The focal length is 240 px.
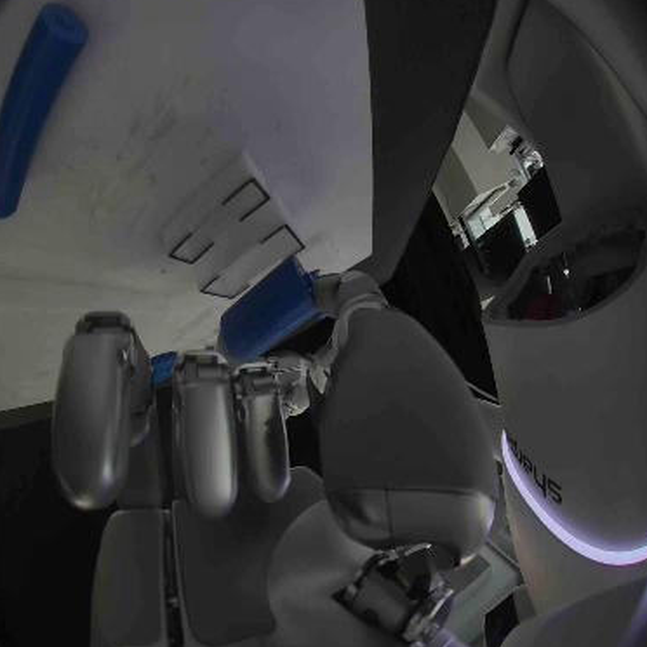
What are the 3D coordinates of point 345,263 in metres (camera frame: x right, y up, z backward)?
(0.030, 0.066, -0.317)

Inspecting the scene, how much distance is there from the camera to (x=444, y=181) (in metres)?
1.23

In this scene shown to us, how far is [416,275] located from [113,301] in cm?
143.1

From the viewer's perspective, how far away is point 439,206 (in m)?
1.33

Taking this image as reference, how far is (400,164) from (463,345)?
141.2cm

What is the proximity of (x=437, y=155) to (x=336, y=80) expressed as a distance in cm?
14.7

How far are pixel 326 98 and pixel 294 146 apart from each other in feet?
0.08

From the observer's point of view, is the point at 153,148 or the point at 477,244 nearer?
the point at 153,148

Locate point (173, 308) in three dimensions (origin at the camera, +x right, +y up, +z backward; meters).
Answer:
(-0.128, 0.011, -0.172)

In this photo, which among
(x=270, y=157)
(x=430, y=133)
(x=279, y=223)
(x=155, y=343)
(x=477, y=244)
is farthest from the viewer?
(x=477, y=244)

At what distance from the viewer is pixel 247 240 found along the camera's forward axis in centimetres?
12.2

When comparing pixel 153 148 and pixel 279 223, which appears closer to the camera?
pixel 153 148

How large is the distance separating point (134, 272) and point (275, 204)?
0.09 meters

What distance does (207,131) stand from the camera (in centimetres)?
7.1

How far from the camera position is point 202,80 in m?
0.05

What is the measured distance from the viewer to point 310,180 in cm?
13.1

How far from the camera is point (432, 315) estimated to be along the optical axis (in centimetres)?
133.6

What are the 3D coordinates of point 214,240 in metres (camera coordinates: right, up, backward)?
(-0.057, 0.036, -0.112)

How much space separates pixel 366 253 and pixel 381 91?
0.23m

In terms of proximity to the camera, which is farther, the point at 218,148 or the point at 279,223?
the point at 279,223

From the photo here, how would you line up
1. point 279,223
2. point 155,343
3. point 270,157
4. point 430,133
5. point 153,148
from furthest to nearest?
point 155,343 → point 430,133 → point 279,223 → point 270,157 → point 153,148

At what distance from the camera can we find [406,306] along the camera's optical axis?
133.4cm

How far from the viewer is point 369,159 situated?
0.465ft
